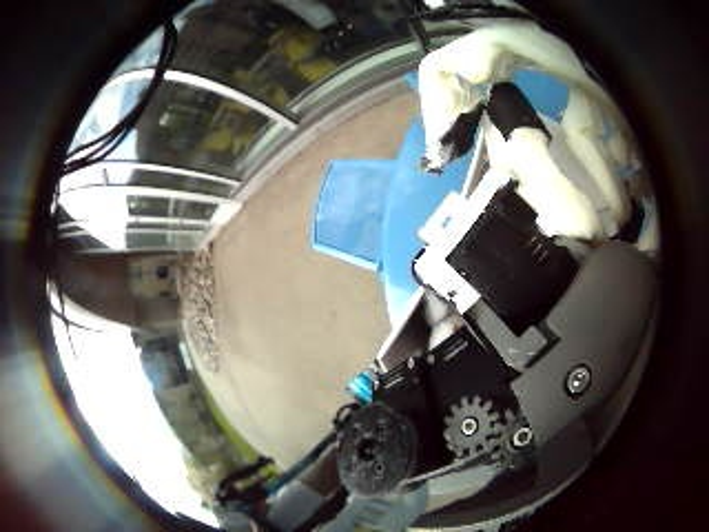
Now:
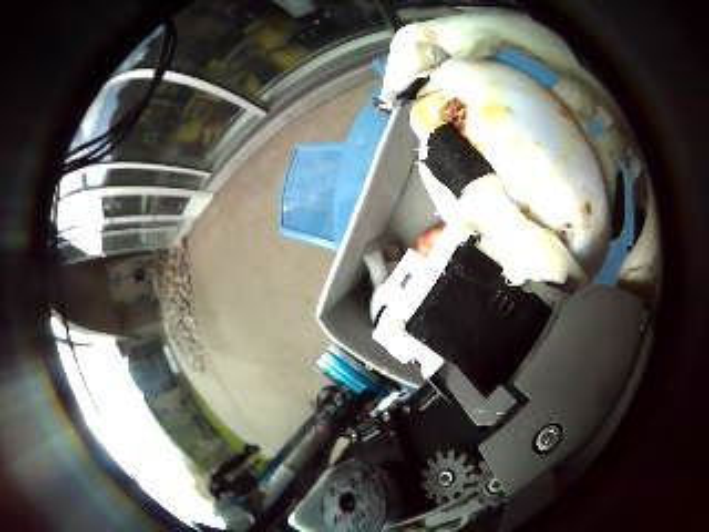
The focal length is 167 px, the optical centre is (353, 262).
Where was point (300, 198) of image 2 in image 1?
[335, 214]
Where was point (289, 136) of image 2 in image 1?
[319, 151]
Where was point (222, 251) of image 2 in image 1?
[249, 260]
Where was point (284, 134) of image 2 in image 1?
[315, 148]
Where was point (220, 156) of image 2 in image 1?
[250, 166]
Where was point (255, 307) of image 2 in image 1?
[280, 316]
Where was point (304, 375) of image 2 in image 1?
[325, 390]
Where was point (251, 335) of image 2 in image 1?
[272, 344]
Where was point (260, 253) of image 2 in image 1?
[288, 265]
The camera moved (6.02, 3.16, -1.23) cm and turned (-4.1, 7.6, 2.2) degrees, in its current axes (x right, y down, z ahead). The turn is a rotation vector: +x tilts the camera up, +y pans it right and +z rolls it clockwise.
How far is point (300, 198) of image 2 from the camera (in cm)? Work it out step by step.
In image 1: (335, 214)
Lens distortion: small
With the camera's turn undone = (335, 214) rotated by (4.1, -7.6, -2.2) degrees = (309, 201)
Shift in x = 309 − 300 = 9 px, too small to triangulate
Depth ≈ 74.6 cm
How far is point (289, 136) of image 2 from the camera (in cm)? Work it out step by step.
In image 1: (319, 151)
Lens distortion: too large to triangulate
Depth ≈ 124.8 cm
